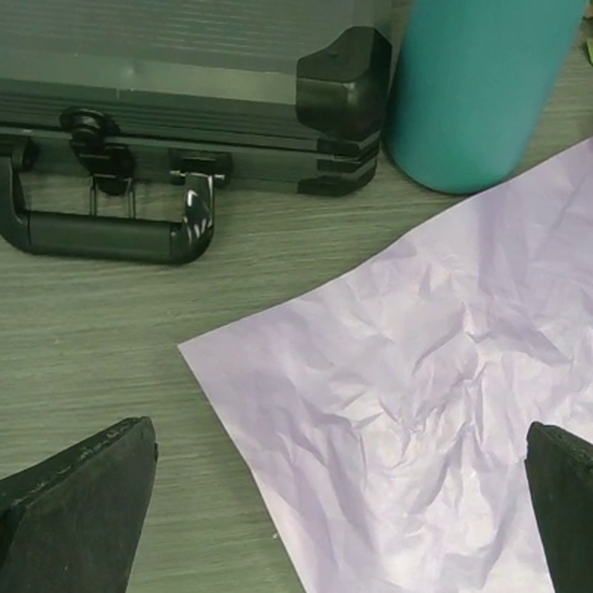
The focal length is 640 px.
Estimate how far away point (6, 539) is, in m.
0.085
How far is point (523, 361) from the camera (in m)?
0.393
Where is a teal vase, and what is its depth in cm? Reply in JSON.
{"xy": [486, 47], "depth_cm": 32.0}
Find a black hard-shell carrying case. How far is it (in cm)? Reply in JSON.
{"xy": [205, 94], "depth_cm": 33.6}
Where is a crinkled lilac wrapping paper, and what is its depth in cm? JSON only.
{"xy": [517, 320], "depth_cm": 39.8}
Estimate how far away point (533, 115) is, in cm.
38.0
